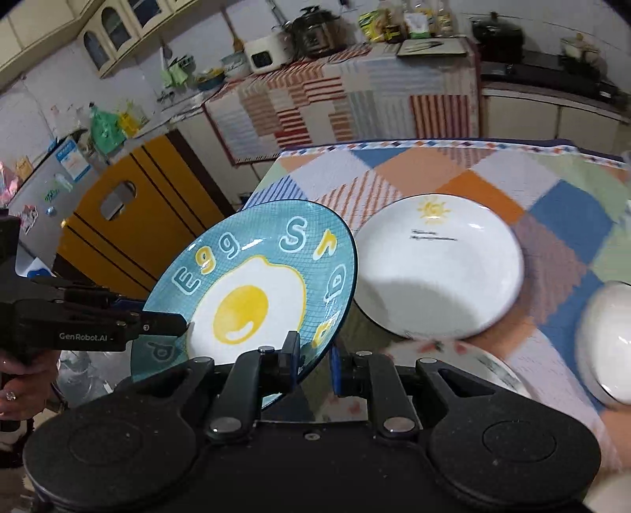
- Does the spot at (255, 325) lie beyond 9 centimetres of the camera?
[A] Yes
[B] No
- A
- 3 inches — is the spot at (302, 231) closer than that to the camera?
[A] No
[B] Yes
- A
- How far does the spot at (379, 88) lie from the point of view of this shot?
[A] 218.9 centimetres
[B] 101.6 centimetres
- B
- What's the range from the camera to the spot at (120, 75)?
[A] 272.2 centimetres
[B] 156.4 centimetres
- B
